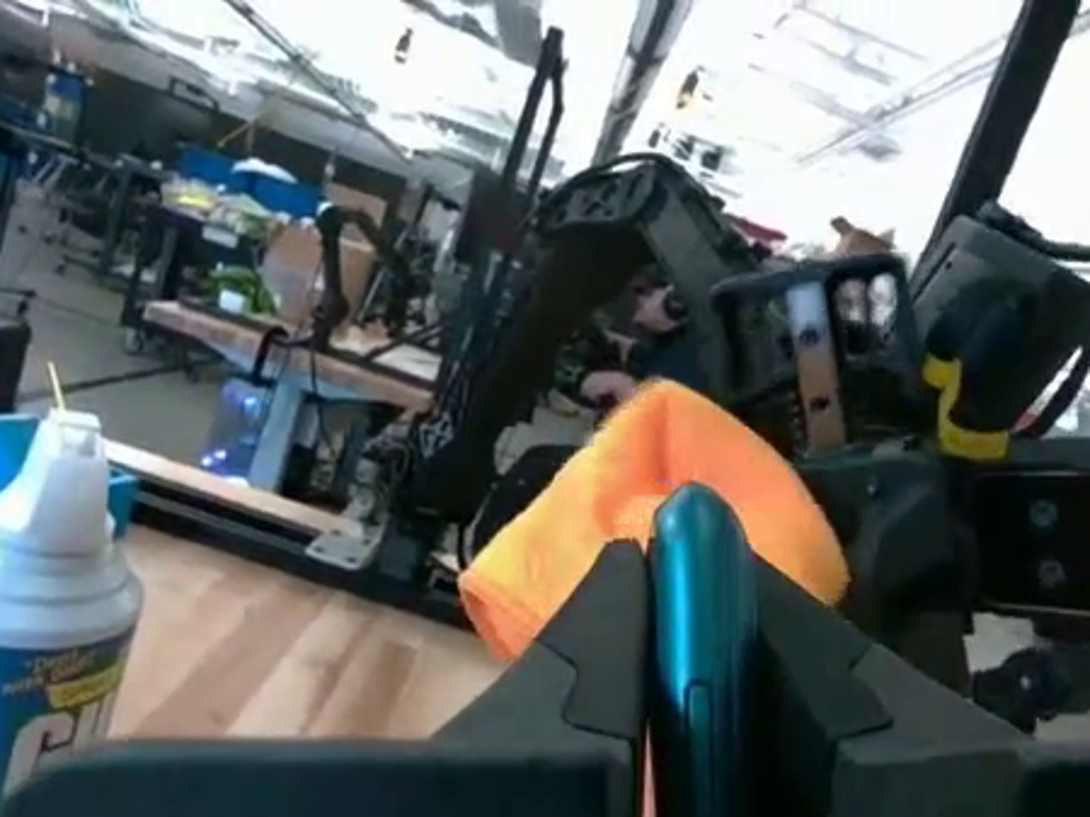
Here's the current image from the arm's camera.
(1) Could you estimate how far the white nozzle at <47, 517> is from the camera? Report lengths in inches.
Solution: 9.7 in.
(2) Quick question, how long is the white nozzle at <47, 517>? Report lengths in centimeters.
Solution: 4.6 cm.
